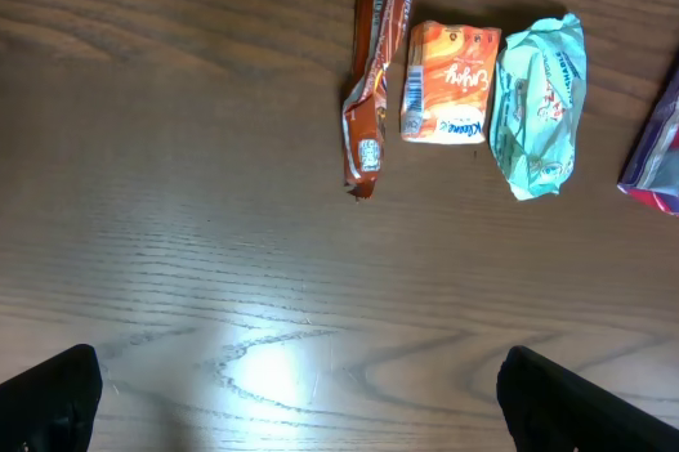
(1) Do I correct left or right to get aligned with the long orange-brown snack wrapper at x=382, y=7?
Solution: Right.
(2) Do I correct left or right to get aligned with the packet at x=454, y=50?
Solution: Right.
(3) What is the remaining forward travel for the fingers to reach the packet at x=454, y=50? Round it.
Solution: Approximately 21 centimeters.
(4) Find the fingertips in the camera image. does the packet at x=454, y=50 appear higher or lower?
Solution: Higher.
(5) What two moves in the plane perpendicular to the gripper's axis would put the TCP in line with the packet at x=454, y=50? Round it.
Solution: 10 centimeters to the right / 5 centimeters up.
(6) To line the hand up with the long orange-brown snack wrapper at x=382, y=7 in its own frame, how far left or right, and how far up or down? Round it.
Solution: 5 centimeters to the right / 8 centimeters up.
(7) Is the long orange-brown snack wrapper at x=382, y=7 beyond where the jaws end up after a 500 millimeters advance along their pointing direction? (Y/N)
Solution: N.
